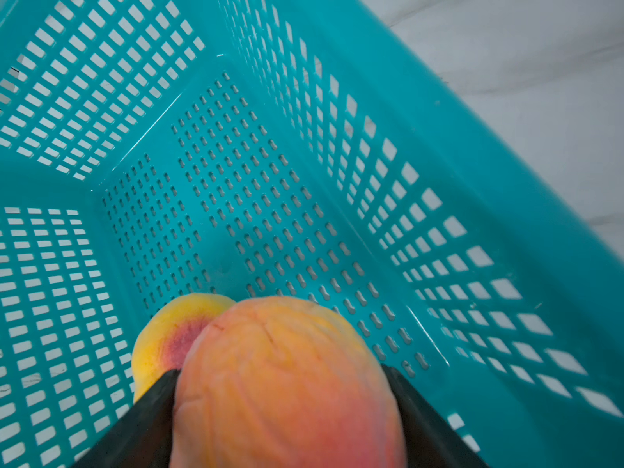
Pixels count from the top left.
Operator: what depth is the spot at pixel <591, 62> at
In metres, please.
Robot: Its depth is about 0.158 m.
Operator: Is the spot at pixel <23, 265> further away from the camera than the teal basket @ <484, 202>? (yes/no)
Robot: Yes.
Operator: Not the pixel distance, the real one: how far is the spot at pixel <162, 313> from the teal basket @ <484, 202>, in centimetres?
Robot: approx 15.5 cm
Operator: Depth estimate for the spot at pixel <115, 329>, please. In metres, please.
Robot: 0.195 m.
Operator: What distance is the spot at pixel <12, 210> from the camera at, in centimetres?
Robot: About 18.3 cm.
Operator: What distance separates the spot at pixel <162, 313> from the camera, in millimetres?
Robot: About 141 mm from the camera.
